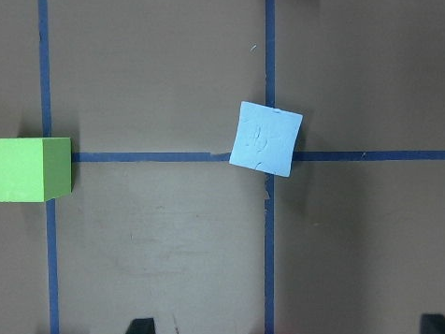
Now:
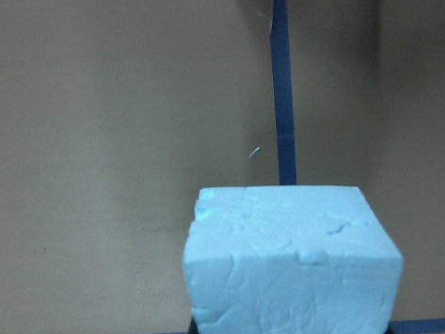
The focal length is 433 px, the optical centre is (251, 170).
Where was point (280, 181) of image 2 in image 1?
[266, 64]
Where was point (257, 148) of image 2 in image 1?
[255, 45]
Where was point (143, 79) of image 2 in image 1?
[198, 6]
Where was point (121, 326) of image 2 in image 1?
[171, 147]
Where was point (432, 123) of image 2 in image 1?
[347, 39]
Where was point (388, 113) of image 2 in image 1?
[324, 32]
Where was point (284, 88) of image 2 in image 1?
[271, 15]
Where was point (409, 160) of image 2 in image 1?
[334, 58]
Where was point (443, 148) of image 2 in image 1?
[353, 52]
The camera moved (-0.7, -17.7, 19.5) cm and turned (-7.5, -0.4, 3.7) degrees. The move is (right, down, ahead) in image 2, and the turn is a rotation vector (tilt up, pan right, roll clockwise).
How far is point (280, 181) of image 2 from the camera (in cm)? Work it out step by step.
Same point in image 1: (266, 64)
Lens distortion: small
With the camera's turn undone = (266, 64) rotated by (7.5, 0.4, -3.7) degrees = (261, 1)
Parallax in y = 1 − 181 = -180 px
Pixels from centre = 1 − 170 = -169 px
Depth = (focal length × move down − pixels from centre × move ahead) / parallax = (433 × (-17.7) − (-169) × 19.5) / (-180) = (-7664.1 − (-3295.5)) / (-180) = -4368.6 / (-180) = 24.3 cm
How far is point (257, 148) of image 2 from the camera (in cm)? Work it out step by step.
Same point in image 1: (255, 45)
Lens distortion: small
With the camera's turn undone = (255, 45) rotated by (7.5, 0.4, -3.7) degrees = (248, -19)
Parallax in y = -19 − 148 = -167 px
Pixels from centre = -19 − 170 = -189 px
Depth = (focal length × move down − pixels from centre × move ahead) / parallax = (433 × (-17.7) − (-189) × 19.5) / (-167) = (-7664.1 − (-3685.5)) / (-167) = -3978.6 / (-167) = 23.8 cm
